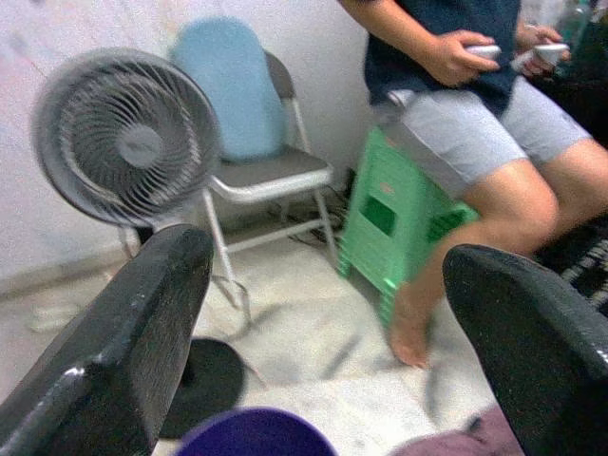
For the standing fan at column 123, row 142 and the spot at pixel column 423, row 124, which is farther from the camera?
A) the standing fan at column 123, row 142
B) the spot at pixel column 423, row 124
B)
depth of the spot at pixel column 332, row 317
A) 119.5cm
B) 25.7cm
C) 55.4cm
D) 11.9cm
A)
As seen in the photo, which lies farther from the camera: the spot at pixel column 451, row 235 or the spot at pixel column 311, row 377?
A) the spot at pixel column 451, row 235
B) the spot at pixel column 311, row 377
B)
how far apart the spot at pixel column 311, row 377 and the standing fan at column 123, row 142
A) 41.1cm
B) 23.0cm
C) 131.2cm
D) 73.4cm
D)
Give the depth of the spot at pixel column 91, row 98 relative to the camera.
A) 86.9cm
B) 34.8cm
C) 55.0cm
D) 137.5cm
C)
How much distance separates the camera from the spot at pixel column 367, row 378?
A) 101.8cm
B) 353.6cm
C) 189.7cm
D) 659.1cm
A)
